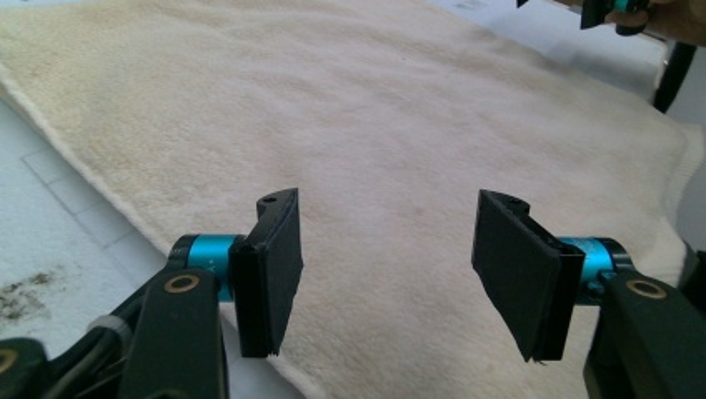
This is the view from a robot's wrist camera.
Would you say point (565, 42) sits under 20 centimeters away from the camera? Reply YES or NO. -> NO.
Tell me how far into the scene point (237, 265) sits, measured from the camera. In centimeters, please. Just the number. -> 7.0
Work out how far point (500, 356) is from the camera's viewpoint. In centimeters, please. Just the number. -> 14.2
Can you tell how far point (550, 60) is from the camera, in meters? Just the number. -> 0.331
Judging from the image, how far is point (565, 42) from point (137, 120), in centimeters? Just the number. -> 42.8
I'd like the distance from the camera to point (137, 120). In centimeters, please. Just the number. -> 19.6
